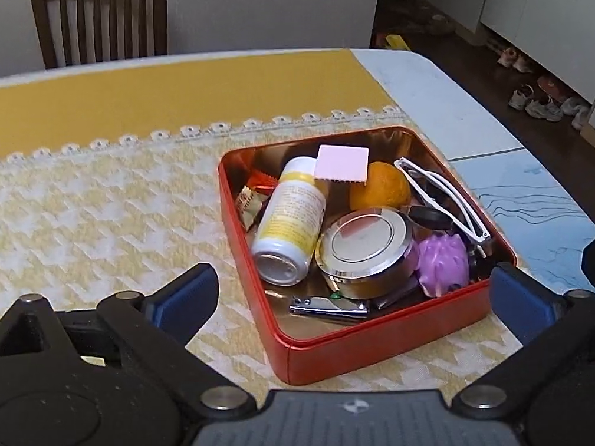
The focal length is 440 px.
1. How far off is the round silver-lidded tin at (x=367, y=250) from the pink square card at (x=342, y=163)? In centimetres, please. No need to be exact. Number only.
8
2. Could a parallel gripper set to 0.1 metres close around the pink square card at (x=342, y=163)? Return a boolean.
True
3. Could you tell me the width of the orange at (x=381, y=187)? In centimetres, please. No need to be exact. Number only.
5
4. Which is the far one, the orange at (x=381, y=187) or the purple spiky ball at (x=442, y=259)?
orange
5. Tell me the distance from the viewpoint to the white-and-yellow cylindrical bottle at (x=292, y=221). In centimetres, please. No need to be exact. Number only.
32
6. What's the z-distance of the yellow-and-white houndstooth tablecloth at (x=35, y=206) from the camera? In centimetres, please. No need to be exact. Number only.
34
